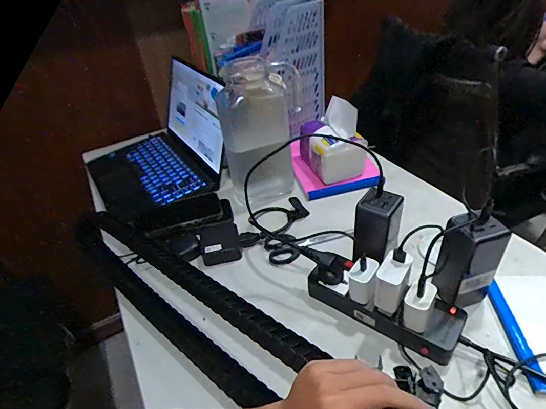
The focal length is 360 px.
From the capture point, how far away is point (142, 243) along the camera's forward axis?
64.9 centimetres

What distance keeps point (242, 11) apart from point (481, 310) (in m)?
0.81

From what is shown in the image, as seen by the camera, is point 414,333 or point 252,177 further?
point 252,177

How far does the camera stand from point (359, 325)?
486 millimetres

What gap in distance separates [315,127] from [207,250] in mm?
359

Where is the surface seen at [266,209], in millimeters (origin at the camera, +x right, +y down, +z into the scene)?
(-13, 11, 706)

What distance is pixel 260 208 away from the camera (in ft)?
2.36

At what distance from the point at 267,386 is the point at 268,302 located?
13.6 cm

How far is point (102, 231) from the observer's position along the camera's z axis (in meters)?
0.66

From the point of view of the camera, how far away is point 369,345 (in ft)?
1.52

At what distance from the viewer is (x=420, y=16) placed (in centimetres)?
136.2

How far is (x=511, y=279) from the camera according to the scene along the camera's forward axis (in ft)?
1.68

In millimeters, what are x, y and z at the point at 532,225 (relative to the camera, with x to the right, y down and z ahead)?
(856, 70, 1189)

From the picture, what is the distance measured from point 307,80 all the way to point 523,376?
0.68 m

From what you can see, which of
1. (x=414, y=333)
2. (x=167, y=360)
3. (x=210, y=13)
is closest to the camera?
(x=414, y=333)

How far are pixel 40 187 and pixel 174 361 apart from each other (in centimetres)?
55.7

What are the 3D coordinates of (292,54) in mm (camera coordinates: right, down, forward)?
(42, -331, 792)

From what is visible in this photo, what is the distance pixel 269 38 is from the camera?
0.83 m

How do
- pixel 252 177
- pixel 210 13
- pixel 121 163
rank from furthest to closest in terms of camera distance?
1. pixel 121 163
2. pixel 210 13
3. pixel 252 177

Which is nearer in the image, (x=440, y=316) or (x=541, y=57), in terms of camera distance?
(x=440, y=316)

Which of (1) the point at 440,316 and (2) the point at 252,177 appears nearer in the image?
(1) the point at 440,316

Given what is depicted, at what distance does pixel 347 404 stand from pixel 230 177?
1.879 ft

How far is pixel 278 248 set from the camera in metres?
0.62
